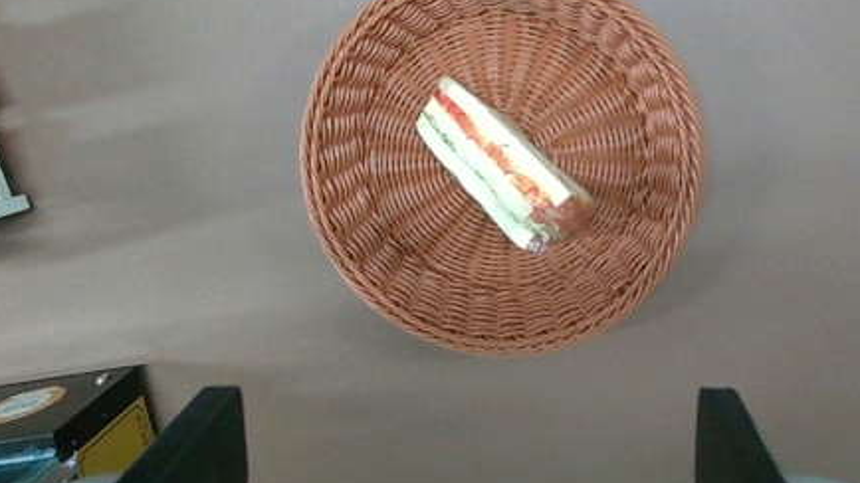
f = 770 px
How far does the hand need to go straight ahead to be even with the round reddish-brown wicker basket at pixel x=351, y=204?
=> 16.8 in.
Identify whether the round reddish-brown wicker basket is left or right of the gripper in the image.
=> Left.
how far do the fingers have to go forward to get to the sandwich
=> 14.0 in.
